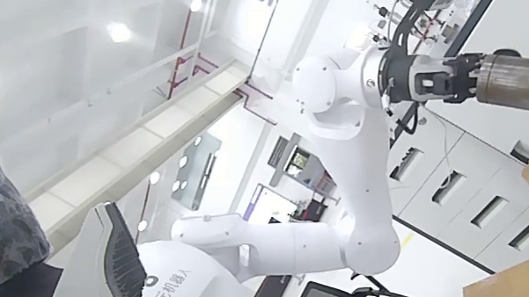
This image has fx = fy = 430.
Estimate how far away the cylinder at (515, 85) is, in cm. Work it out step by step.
Real span: about 5.3 cm
Endpoints: (512, 106), (520, 57)
Span in pixels = sqrt((520 - 512)^2 + (106 - 57)^2) = 50 px
Distance = focal length * real span / span in pixels = 430 * 5.3 / 50 = 45.6 cm
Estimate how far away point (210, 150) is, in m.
6.073
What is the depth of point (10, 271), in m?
0.453
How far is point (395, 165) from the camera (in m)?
1.095
